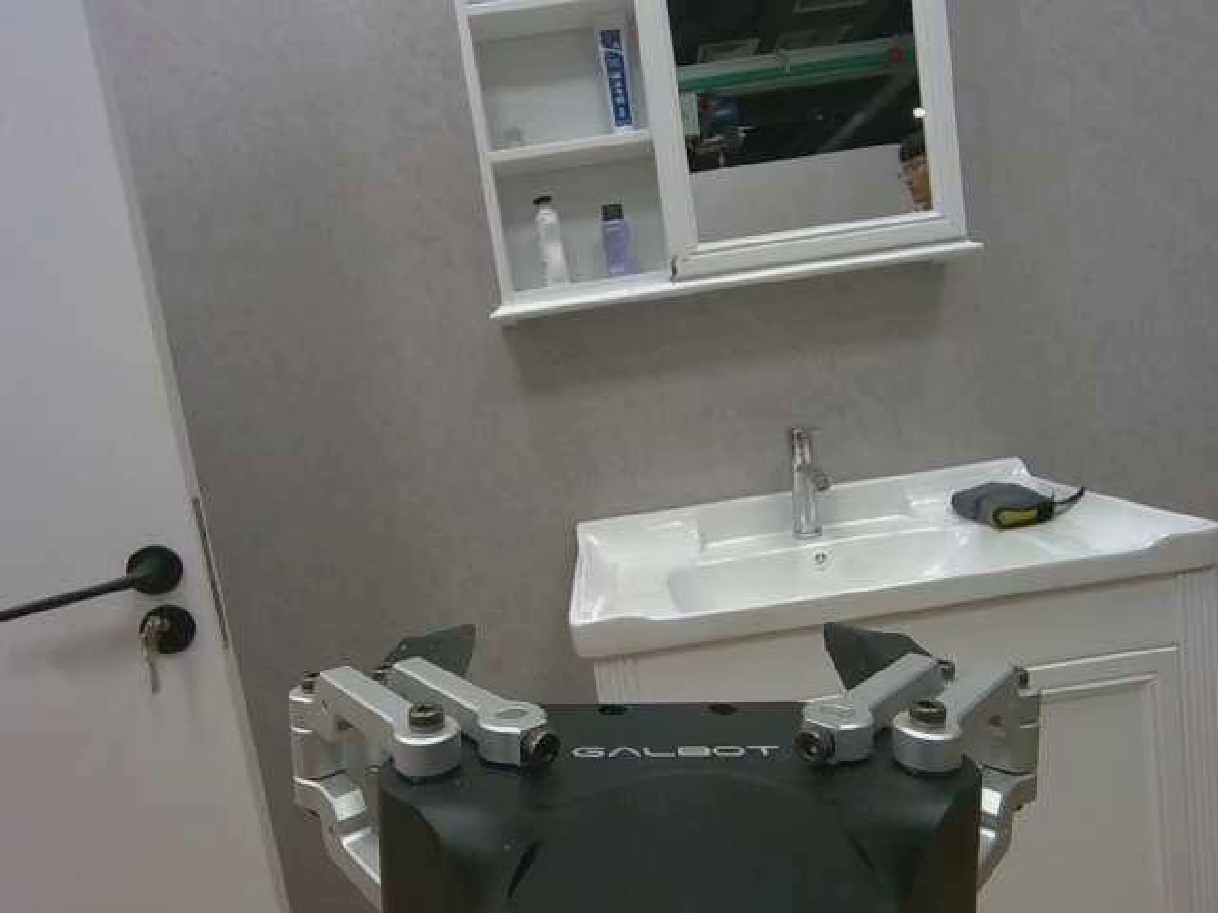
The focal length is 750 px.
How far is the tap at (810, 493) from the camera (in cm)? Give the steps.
True span ≈ 19.0 cm
Edges: (807, 426), (812, 536)
Span in pixels = √((812 − 807)² + (536 − 426)²) = 110 px
Distance = focal length × true span ÷ span in pixels = 750 × 19.0 ÷ 110 = 129.5 cm
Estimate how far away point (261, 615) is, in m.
1.35
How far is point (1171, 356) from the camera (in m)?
1.33
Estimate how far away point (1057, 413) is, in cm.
133.6
